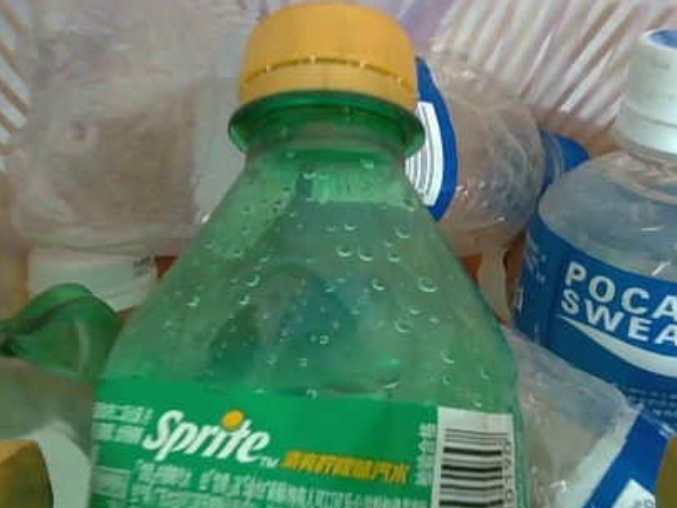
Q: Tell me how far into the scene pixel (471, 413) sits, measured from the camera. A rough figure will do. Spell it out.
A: Eight centimetres
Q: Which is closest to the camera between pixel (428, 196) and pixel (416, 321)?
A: Pixel (416, 321)
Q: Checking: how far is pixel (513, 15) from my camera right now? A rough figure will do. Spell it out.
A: Fifteen centimetres
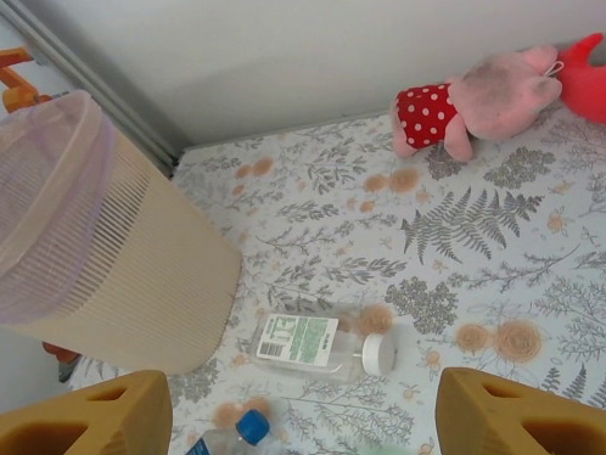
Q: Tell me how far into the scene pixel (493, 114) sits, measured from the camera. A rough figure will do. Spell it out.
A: Fifty-two centimetres
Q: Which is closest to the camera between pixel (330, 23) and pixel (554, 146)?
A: Pixel (554, 146)
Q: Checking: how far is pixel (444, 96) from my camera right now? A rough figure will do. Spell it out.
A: Fifty-seven centimetres
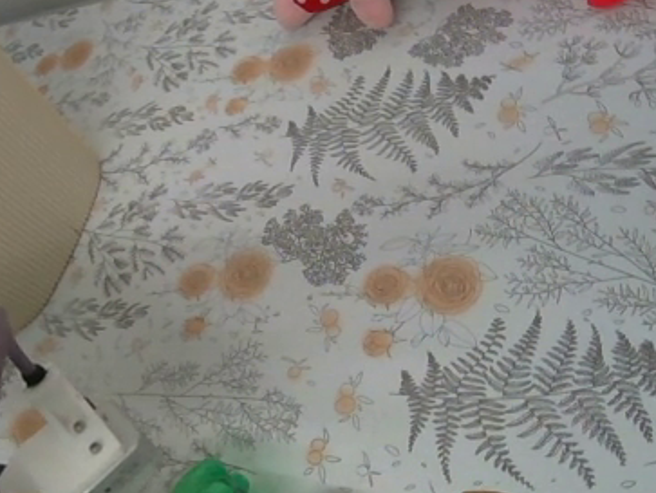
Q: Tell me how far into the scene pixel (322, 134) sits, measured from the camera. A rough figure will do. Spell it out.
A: Fifty-five centimetres
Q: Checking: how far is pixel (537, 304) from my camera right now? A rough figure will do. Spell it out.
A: Forty-three centimetres
